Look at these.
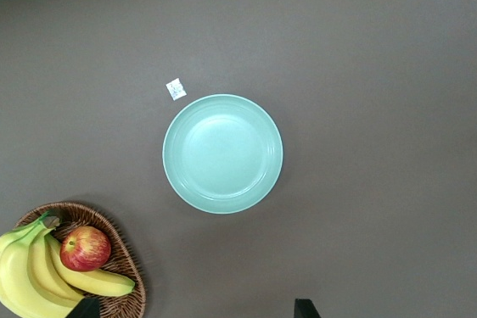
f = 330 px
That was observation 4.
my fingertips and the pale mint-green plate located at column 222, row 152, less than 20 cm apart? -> no
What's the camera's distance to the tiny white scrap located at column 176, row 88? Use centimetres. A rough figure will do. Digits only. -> 54
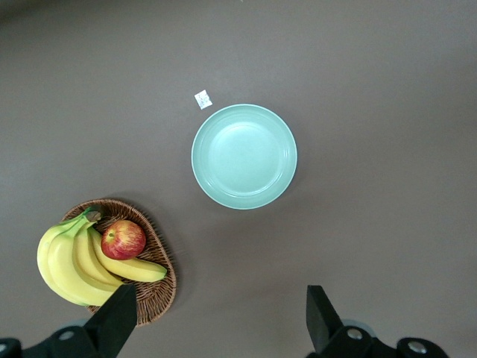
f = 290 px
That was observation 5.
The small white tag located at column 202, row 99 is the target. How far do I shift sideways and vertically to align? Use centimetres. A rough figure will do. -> 6 to the left, 18 up
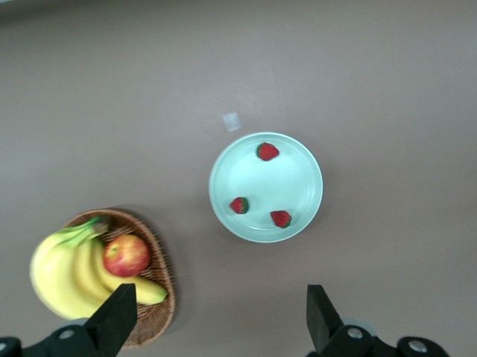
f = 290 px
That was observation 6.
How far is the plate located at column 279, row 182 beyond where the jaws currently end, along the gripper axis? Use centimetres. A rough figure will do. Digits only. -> 36
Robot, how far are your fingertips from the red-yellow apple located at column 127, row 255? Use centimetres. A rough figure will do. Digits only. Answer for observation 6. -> 38
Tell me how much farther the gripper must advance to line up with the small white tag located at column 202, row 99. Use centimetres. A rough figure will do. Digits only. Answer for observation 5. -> 40
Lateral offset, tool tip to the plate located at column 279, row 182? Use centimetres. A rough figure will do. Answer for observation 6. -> 8 to the right
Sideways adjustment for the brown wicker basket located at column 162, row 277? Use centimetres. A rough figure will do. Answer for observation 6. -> 14 to the left
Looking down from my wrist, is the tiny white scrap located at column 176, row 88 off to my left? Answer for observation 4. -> yes
